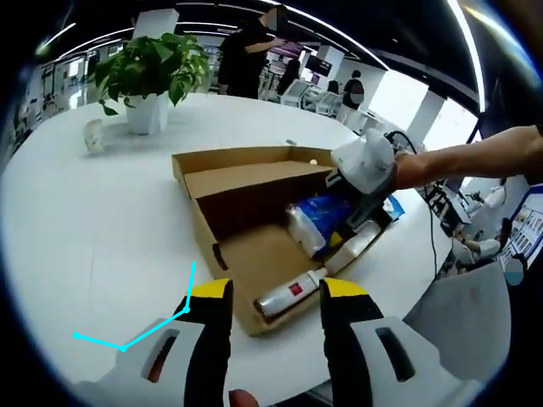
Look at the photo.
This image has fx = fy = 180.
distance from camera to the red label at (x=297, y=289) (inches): 8.1
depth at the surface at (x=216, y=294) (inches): 3.3
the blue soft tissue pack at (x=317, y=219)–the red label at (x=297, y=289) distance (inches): 4.5
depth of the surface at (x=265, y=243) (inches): 10.9
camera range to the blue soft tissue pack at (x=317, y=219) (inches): 10.8
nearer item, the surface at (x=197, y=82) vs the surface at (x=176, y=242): surface at (x=176, y=242)
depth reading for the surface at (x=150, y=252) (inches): 8.0
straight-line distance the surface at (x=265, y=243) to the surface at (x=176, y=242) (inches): 5.5
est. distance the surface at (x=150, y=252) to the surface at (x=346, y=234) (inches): 11.8
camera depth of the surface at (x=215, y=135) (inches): 19.1
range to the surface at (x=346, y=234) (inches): 10.6
